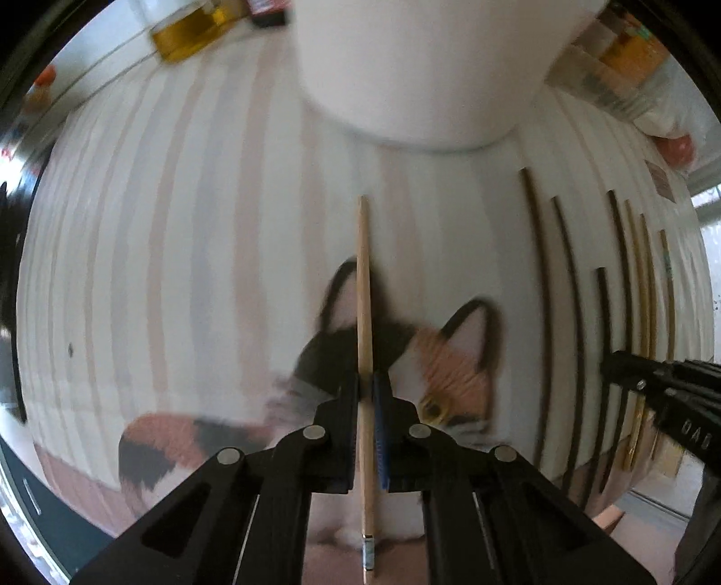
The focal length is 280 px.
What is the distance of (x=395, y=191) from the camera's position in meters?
0.13

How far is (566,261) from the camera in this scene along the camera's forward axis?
0.454 ft

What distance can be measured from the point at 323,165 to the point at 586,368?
20.4cm

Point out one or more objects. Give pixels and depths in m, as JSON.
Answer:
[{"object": "light chopstick", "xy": [364, 288], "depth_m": 0.128}, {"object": "striped cloth", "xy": [180, 269], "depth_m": 0.124}]

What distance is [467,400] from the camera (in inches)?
5.05

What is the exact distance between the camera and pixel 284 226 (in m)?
0.13

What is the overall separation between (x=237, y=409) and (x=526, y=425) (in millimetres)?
157

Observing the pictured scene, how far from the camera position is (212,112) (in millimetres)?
134

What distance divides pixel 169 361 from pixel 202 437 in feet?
0.14

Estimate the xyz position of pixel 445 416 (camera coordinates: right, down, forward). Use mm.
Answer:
(41, 56, 127)

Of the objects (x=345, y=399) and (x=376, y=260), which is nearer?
(x=345, y=399)

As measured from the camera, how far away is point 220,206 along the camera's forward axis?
0.13 meters

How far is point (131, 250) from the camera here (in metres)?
0.12

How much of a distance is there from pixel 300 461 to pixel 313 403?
5.8cm

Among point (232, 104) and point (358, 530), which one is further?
point (232, 104)

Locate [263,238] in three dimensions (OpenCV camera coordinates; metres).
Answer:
(-0.049, -0.033, 0.127)

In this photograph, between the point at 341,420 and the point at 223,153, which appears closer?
the point at 341,420

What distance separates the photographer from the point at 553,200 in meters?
0.14
